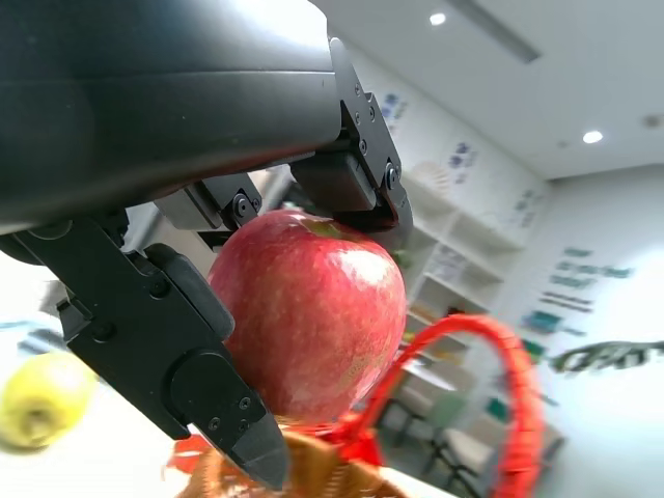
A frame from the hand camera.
- Now find how far pixel x=542, y=324 is from the apple at x=309, y=312.
- 3.82 m
- From the camera's point of view, which is nearer: pixel x=612, y=73 or the apple at x=309, y=312?
- the apple at x=309, y=312
- Tell me which of pixel x=604, y=134 and pixel x=573, y=34 is more distant from the lens.
- pixel x=604, y=134
- What depth does the camera see pixel x=183, y=76 at?
- 0.06 m
- Along the viewing direction, how far away is pixel x=521, y=135?
- 3.80 m
- Tell me how far it is between pixel x=521, y=135 and pixel x=183, y=76.
- 4.25 m
- What's the range from the camera to pixel x=542, y=324?
- 3.46 m
